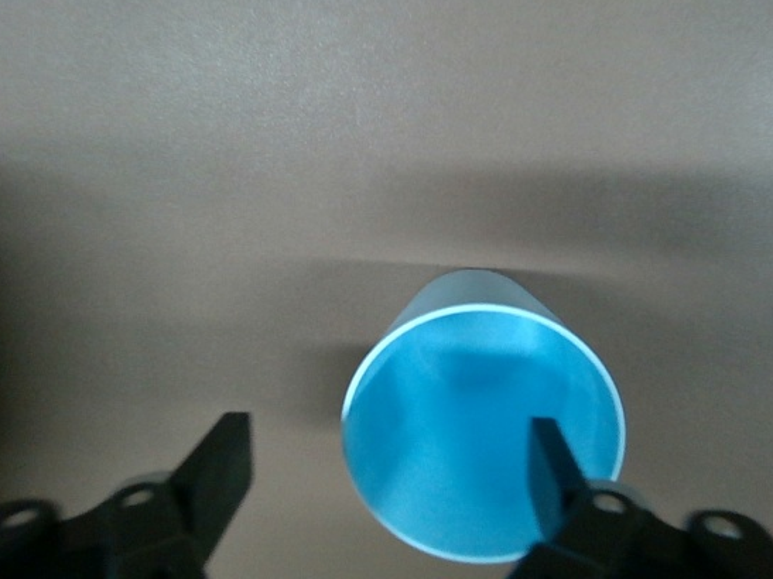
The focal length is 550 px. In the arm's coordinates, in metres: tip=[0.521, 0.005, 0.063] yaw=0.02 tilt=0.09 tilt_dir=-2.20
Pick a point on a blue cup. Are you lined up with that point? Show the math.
Blue cup: at (474, 360)
Where the gripper would land: (403, 392)
Offset right in the image: about 0.027 m
Offset up in the image: about 0.003 m
Image right, in the arm's axes = (cos(yaw), sin(yaw)) = (cos(0.02), sin(0.02)) = (1.000, 0.020)
Image up, in the arm's axes = (-sin(yaw), cos(yaw)) = (-0.020, 1.000)
Move = offset right * image right + offset up * image up = 0.027 * (1.000, 0.020) + 0.003 * (-0.020, 1.000) = (0.027, 0.004) m
New position = tip + move = (0.521, 0.005) + (0.027, 0.004) = (0.548, 0.009) m
Length of the move = sqrt(0.027^2 + 0.004^2) = 0.027 m
Lined up (within 0.02 m)? 0.027 >= 0.02, so no
